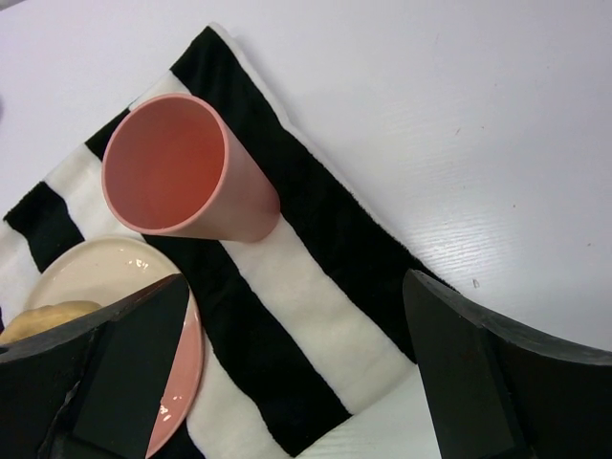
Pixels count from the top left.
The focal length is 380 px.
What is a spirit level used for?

A spirit level is used to check whether a surface is perfectly horizontal or vertical.

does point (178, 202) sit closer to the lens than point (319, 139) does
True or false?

True

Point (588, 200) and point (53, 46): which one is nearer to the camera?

point (588, 200)

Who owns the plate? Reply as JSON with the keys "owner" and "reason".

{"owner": null, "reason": "The photo can't show who owns the plate."}

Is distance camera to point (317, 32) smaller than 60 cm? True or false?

True

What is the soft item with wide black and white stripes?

It is a striped cloth, like a small towel or blanket.

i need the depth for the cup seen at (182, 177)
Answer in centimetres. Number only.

28.4

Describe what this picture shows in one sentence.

A robot gripper's dark fingers reach over a white surface where a pink cup and a plate holding a yellowish item sit on a black and white striped cloth.

